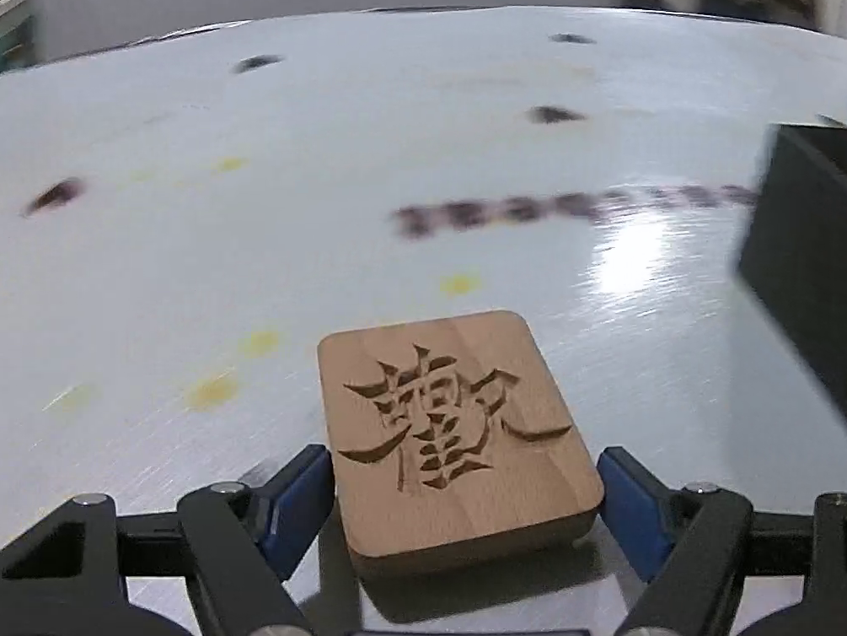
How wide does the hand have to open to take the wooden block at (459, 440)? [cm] It's about 5.6cm across.
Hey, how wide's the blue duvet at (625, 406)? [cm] The camera can't see the blue duvet from here.
